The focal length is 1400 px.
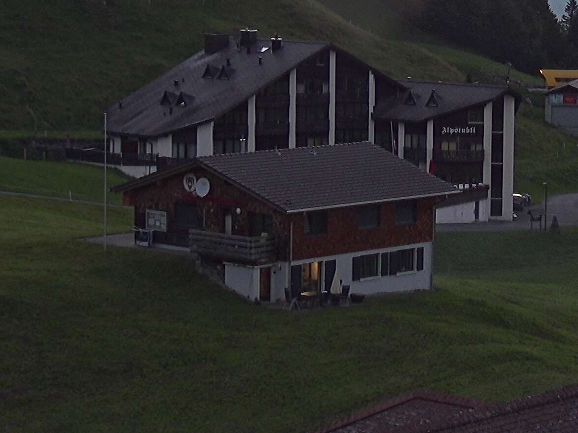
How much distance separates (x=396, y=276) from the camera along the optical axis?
54.0 meters

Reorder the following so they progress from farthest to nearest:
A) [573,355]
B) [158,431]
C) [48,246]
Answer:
[48,246]
[573,355]
[158,431]

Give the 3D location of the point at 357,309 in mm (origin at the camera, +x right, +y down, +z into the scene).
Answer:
(2474, 3340, 50455)

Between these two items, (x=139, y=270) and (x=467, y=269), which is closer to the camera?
(x=139, y=270)

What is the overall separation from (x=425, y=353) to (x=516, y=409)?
26.2m

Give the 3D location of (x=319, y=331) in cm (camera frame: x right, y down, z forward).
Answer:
(107, 385, 4746)

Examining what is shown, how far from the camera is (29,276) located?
162ft

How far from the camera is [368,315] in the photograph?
49555 mm

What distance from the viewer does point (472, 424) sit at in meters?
18.5

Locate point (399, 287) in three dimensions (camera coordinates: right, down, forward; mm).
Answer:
(4255, 2720, 53978)

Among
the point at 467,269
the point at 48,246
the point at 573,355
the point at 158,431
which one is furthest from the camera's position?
the point at 467,269

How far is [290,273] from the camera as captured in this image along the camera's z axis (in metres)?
50.7

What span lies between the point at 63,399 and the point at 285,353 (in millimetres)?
7527

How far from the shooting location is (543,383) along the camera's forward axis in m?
40.3

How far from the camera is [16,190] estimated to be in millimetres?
75423

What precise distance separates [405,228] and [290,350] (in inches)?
412

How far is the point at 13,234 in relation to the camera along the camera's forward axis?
189 feet

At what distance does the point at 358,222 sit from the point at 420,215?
328 centimetres

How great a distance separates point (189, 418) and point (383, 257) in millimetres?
15785

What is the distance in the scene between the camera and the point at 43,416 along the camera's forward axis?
40.0 meters

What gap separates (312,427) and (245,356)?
6.60 meters

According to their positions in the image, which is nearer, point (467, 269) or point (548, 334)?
point (548, 334)

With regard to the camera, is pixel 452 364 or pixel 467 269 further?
pixel 467 269
